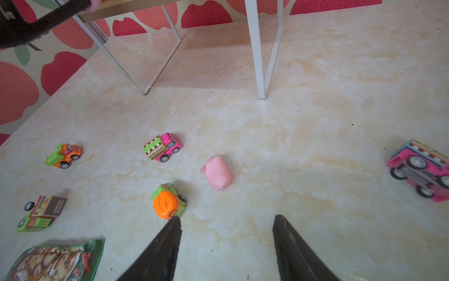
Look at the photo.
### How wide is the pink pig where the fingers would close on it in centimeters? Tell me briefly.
I'd estimate 2.9 centimetres.

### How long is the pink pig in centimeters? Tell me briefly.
It measures roughly 4.1 centimetres.

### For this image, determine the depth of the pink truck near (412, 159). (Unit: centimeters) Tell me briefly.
Depth: 15.2 centimetres.

